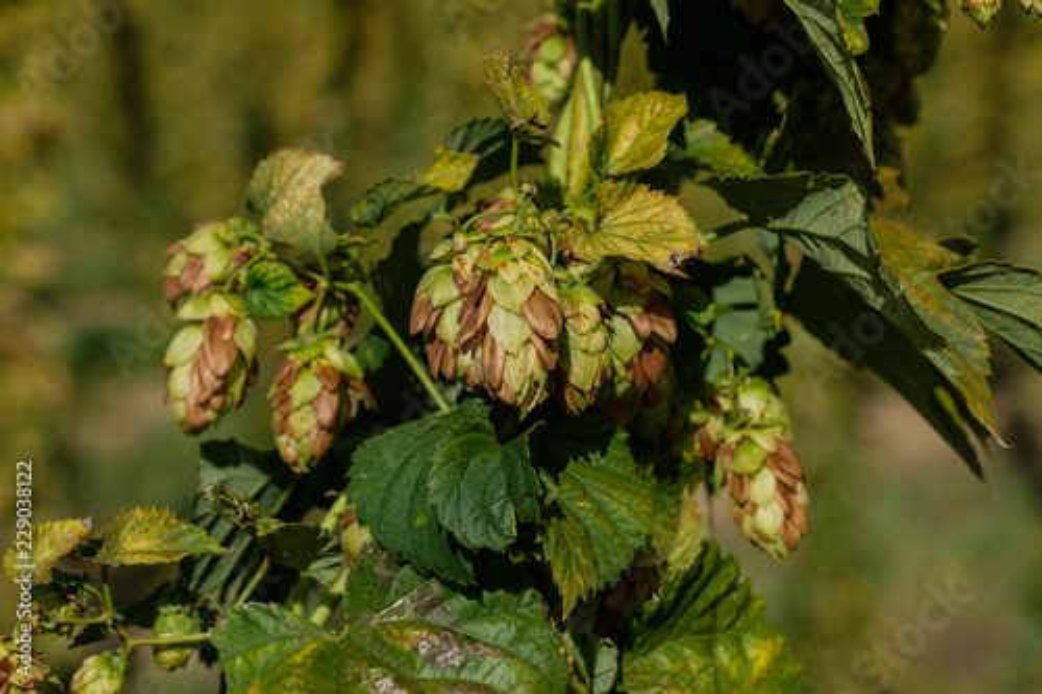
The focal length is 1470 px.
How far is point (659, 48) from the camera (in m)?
0.41
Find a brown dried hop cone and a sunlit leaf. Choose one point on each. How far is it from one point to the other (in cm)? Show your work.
Brown dried hop cone: pixel (761, 467), depth ≈ 38.0 cm
Sunlit leaf: pixel (594, 522), depth ≈ 34.5 cm
Offset in the image plane ≈ 4.6 cm
Depth offset = 38.0 − 34.5 = 3.5 cm
Straight-line distance = √(offset in the image plane² + depth offset²) = √(4.6² + 3.5²) = 5.8 cm
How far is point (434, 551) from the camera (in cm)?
33.8
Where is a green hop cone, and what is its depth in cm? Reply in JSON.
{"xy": [490, 315], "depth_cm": 31.5}
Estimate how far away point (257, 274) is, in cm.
38.0
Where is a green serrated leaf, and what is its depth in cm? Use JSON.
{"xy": [938, 313], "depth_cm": 34.2}
